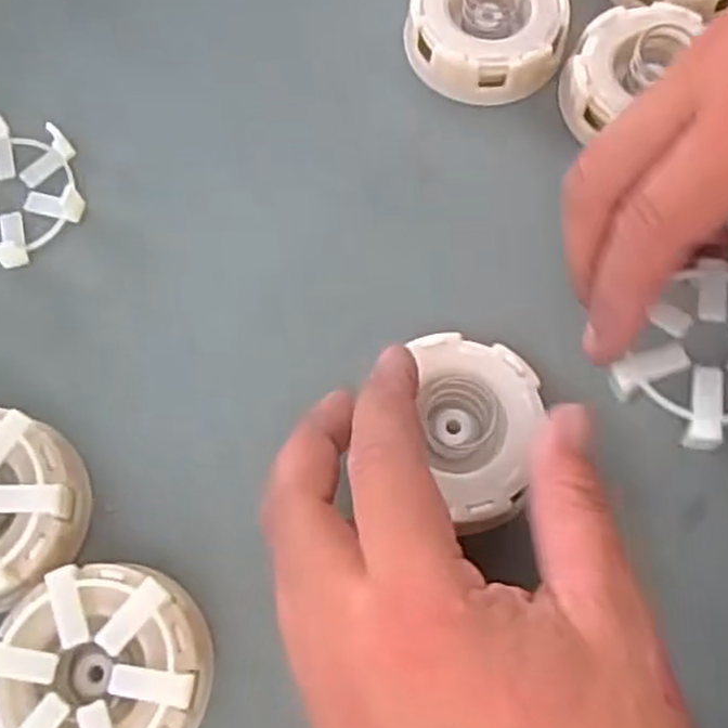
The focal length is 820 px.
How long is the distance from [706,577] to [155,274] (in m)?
0.215

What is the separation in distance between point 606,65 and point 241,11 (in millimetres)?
151

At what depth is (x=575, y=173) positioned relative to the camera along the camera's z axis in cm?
25.5

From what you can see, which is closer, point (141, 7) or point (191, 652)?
point (191, 652)

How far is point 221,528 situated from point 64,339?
8.8cm

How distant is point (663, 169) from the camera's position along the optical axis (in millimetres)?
231

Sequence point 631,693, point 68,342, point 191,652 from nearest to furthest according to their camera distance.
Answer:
point 631,693, point 191,652, point 68,342

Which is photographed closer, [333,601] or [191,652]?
[333,601]

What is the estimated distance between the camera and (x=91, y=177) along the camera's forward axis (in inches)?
12.26

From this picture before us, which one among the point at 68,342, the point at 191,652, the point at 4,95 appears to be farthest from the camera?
the point at 4,95

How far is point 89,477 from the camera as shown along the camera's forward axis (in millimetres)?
275

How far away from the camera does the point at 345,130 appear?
32.1 cm

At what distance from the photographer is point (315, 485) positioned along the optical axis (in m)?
0.237

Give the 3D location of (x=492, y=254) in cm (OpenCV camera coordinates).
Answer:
(4.8, -4.1, 30.6)

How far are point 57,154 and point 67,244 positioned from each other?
0.126 feet

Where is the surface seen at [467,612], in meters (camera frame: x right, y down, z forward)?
(0.024, 0.057, 0.193)

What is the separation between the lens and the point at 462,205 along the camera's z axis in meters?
0.311

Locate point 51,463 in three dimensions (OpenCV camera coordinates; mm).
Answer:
(-98, 31, 259)

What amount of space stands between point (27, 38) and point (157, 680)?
25.7cm

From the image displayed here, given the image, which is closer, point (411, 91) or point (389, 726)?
point (389, 726)

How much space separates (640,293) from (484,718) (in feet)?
0.418

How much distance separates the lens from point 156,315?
0.298m

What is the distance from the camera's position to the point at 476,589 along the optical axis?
20.0 centimetres
